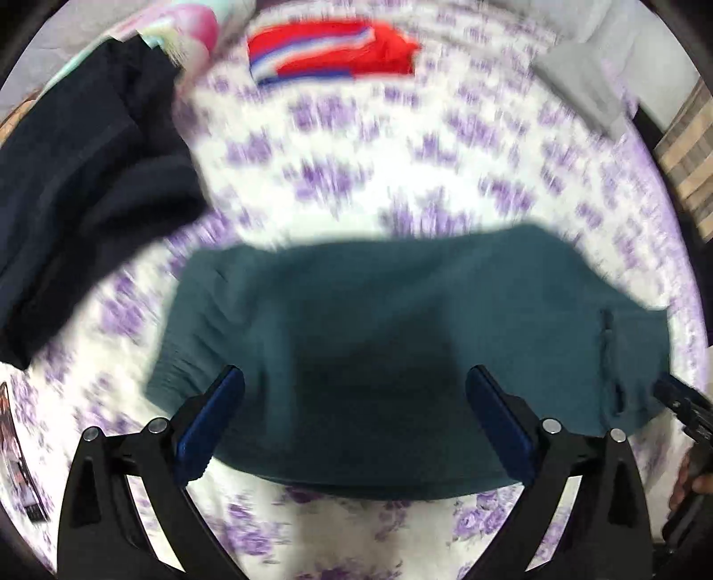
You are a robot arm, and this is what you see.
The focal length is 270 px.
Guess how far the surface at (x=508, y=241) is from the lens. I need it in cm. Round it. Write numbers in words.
eighteen centimetres
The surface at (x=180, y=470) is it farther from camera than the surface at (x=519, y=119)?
nope
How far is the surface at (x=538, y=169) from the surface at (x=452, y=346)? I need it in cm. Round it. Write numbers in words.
twenty-five centimetres
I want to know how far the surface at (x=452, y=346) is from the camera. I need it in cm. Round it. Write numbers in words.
sixteen centimetres
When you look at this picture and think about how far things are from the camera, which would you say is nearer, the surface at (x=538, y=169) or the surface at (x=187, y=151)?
the surface at (x=187, y=151)
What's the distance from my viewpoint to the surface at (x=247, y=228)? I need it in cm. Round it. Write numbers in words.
eighteen centimetres
